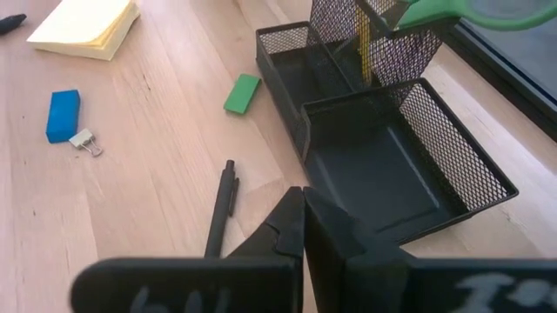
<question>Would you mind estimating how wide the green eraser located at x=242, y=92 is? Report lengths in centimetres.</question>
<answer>about 2.2 centimetres</answer>
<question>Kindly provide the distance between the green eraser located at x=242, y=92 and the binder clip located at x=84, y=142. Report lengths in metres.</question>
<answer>about 0.136 metres</answer>
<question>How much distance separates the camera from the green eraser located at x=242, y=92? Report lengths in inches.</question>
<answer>about 10.2 inches</answer>
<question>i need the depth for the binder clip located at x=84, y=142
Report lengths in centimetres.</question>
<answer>about 22.7 centimetres</answer>
